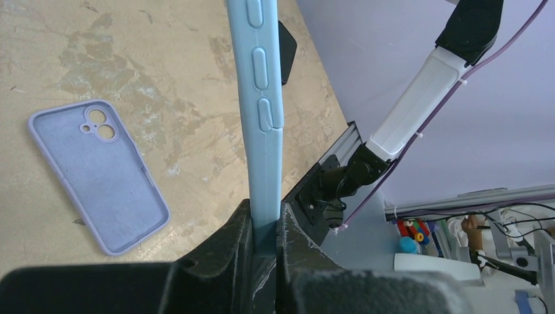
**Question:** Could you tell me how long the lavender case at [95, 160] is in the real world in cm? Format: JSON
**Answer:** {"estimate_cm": 15.2}

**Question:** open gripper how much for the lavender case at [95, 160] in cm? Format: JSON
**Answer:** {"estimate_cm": 7.7}

